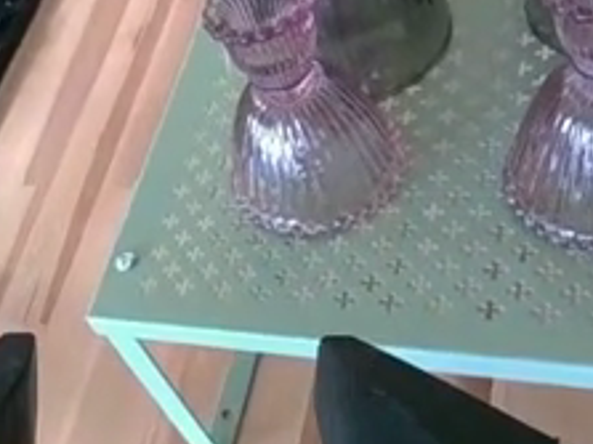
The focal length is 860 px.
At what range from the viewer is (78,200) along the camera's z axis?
61.4 centimetres

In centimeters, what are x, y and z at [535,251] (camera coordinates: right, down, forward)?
(8.0, 1.0, 32.4)

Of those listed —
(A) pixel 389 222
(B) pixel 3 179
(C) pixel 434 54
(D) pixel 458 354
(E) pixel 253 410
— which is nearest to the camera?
(D) pixel 458 354

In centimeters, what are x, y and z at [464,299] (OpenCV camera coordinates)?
(5.6, 2.7, 32.2)

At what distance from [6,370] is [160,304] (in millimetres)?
263

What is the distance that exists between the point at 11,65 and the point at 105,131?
159 millimetres

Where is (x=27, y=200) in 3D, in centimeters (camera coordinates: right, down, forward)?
(-20.2, -1.6, 62.7)

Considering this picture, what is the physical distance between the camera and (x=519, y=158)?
0.32 metres

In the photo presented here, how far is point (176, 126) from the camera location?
0.40 m

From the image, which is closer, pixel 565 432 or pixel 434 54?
pixel 434 54

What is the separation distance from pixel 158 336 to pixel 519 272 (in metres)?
0.14

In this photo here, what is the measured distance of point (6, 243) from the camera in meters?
0.60

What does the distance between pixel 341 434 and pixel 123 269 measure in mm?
276

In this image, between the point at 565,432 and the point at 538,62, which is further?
the point at 565,432

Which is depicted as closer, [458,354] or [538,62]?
[458,354]

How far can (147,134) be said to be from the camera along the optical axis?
0.64m

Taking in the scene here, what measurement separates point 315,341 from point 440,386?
23.6cm

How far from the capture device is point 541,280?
0.32m

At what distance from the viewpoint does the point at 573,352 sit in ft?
0.99

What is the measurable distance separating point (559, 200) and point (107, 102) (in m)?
0.44

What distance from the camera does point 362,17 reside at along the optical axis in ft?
1.14

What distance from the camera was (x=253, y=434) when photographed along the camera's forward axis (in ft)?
1.54

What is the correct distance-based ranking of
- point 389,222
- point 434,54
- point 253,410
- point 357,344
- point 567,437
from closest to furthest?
point 357,344, point 389,222, point 434,54, point 567,437, point 253,410
